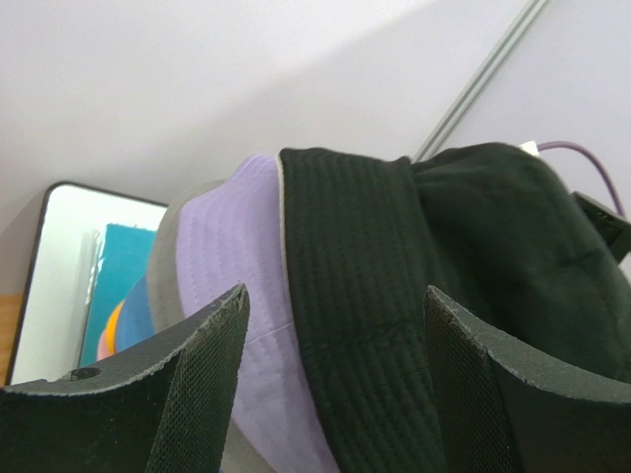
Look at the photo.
The gripper's remaining advance to be level with the lavender cloth hat at (225, 246) is 1.9 inches.
Measured against the claw, the lavender cloth hat at (225, 246) lies left.
